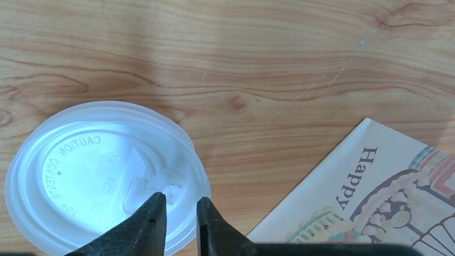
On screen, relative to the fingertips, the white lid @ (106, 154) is higher.
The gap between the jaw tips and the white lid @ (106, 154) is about 0.042 metres.
